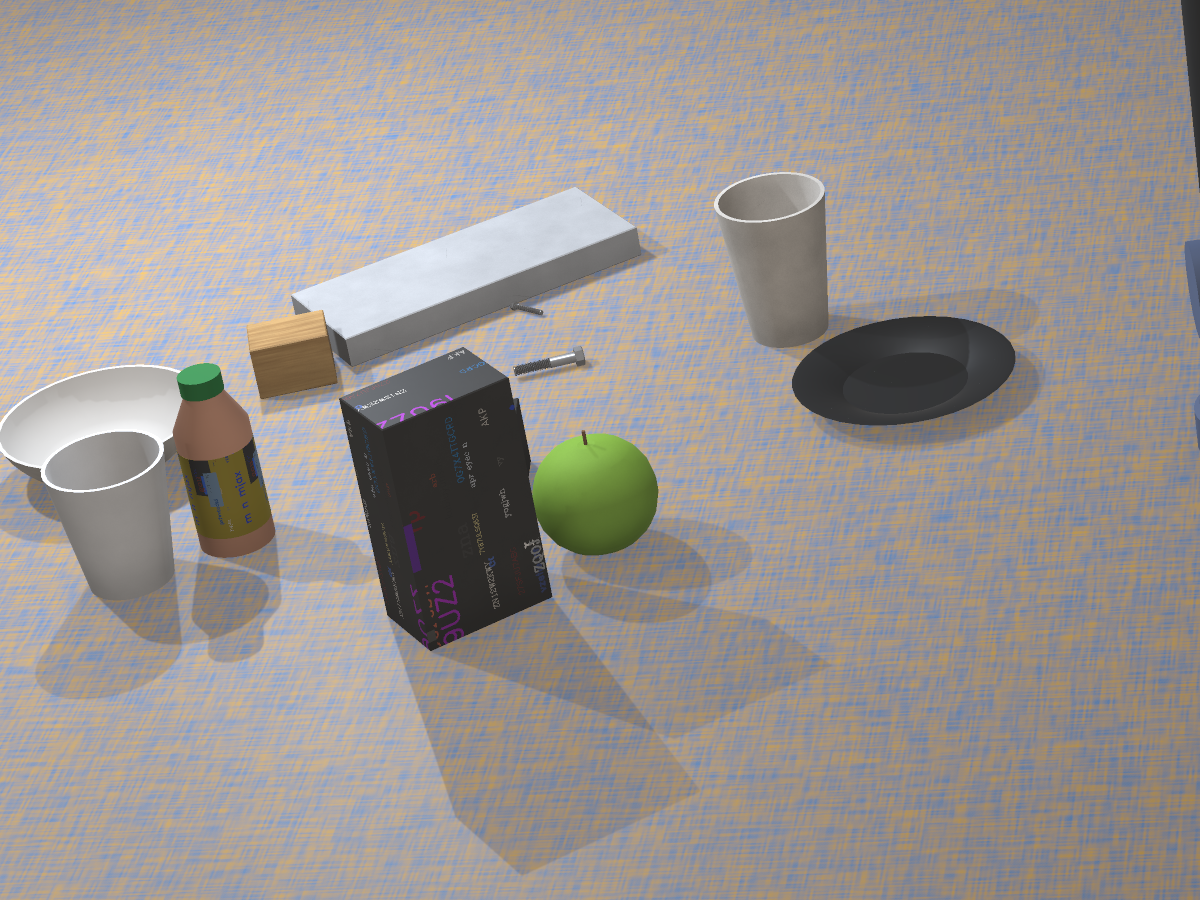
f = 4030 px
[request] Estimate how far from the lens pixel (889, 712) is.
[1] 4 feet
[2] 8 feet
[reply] 2
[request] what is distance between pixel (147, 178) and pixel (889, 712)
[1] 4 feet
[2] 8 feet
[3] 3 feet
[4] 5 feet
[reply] 1
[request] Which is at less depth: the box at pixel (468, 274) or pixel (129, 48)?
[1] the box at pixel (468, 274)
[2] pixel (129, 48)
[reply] 1
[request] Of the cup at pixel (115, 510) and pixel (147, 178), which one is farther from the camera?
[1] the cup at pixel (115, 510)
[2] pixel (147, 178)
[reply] 2
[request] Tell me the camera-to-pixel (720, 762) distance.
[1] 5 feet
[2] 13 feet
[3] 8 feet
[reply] 3
